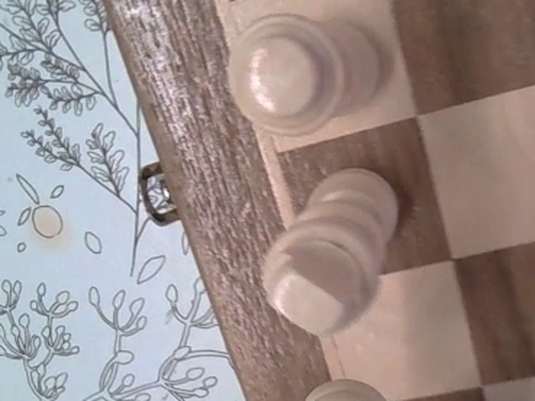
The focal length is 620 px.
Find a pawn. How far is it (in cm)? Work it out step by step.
Position in the image: (305, 62)
Edge pixels: (303, 18), (303, 133)
Size in pixels = 133 - 18 = 115 px
Physical size ≈ 1.5 cm
Depth = focal length * physical size / size in pixels = 620 * 1.5 / 115 = 8.1 cm
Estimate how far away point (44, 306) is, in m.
0.178
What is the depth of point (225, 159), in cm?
13.2
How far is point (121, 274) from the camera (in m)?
0.171
